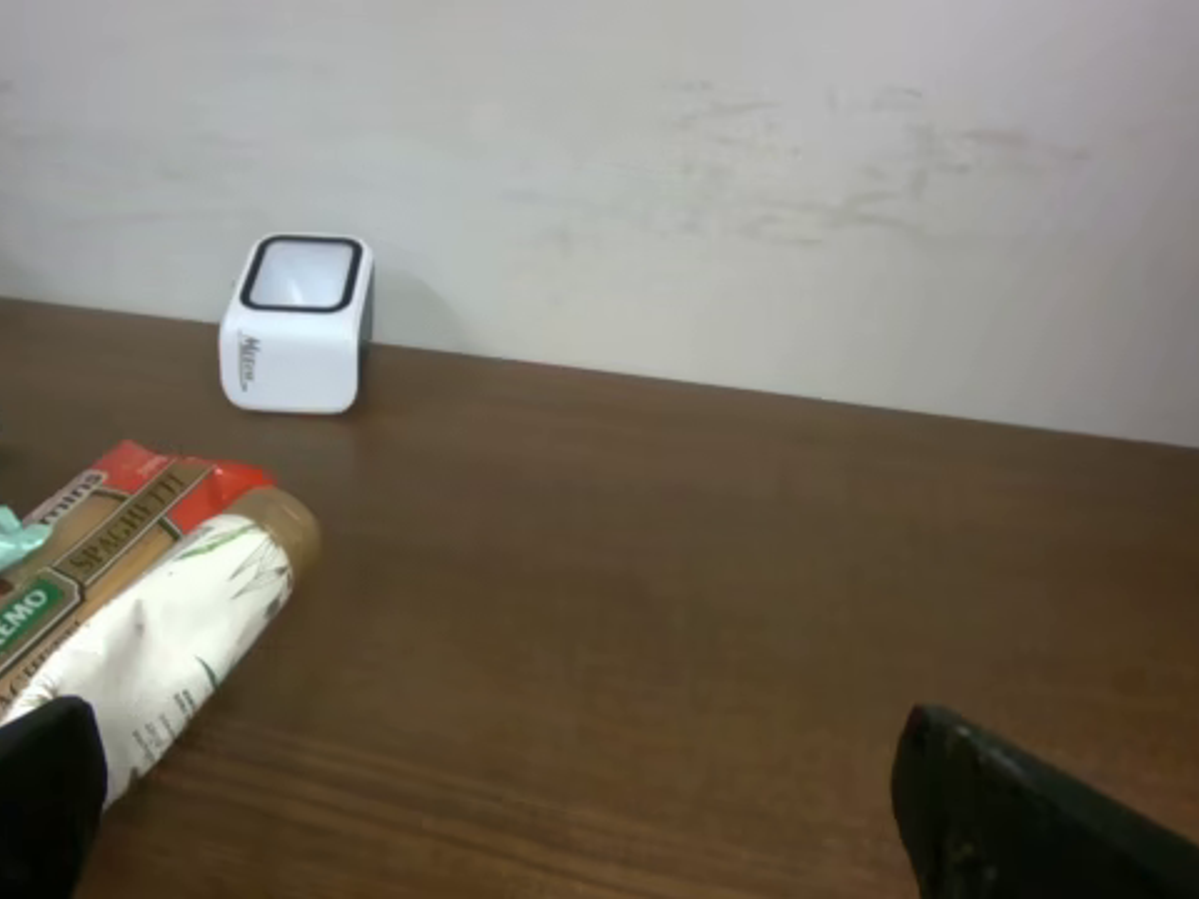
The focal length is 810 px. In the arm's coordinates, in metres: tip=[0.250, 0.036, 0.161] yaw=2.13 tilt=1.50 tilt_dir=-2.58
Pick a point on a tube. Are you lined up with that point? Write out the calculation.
Tube: pixel (166, 635)
Going straight down, the gripper lands: below the image
Offset right in the image ≈ -0.116 m
Offset up in the image ≈ 0.158 m
Image right, in the arm's axes = (cos(yaw), sin(yaw)) = (cos(2.13), sin(2.13)) = (-0.531, 0.848)
Image up, in the arm's axes = (-sin(yaw), cos(yaw)) = (-0.848, -0.531)
Move = offset right · image right + offset up · image up = -0.116 · (-0.531, 0.848) + 0.158 · (-0.848, -0.531) = (-0.072, -0.182) m
New position = tip + move = (0.250, 0.036) + (-0.072, -0.182) = (0.178, -0.146) m
Length of the move = √((-0.072)² + (-0.182)²) = 0.196 m
Lined up (within 0.02 m)? 0.196 ≥ 0.02, so no
